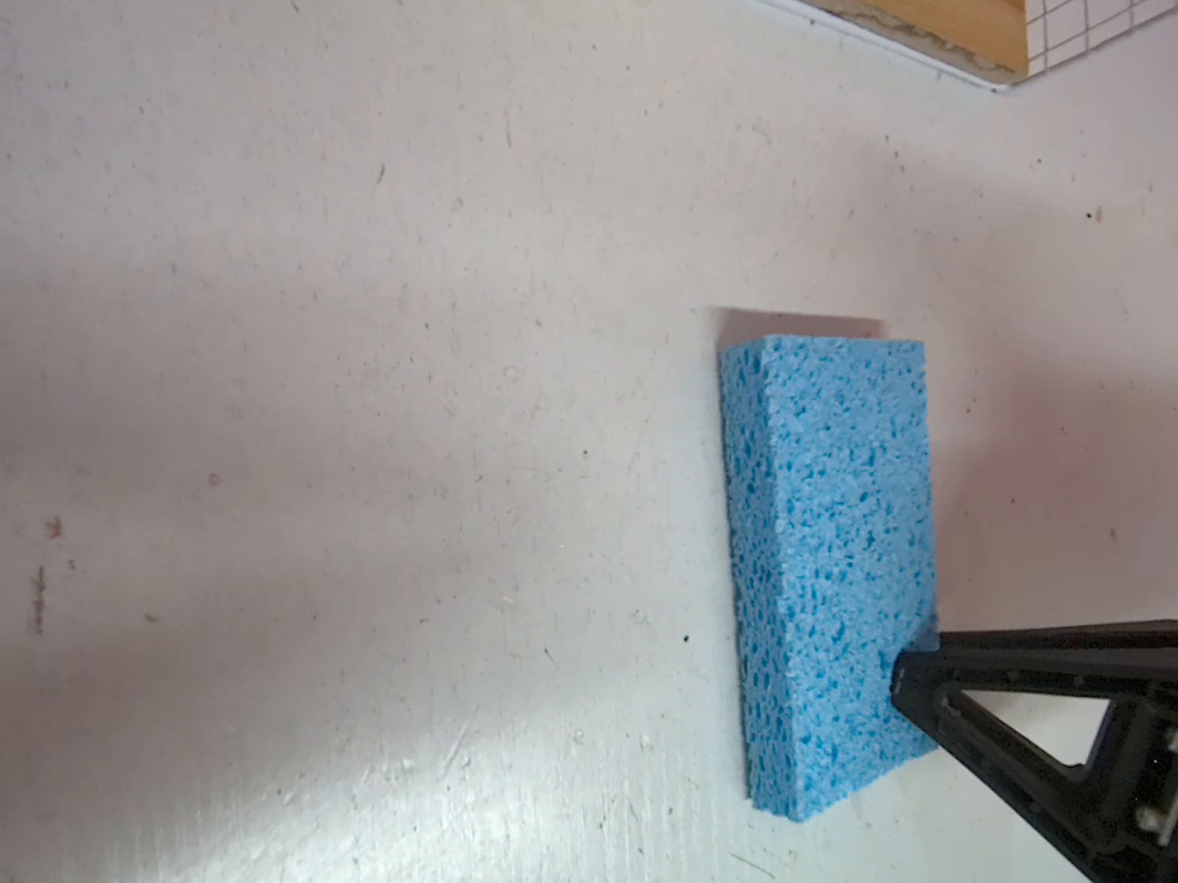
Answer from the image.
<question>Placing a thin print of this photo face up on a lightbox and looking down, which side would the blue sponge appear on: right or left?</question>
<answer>right</answer>
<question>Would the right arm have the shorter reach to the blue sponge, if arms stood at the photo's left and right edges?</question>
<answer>yes</answer>
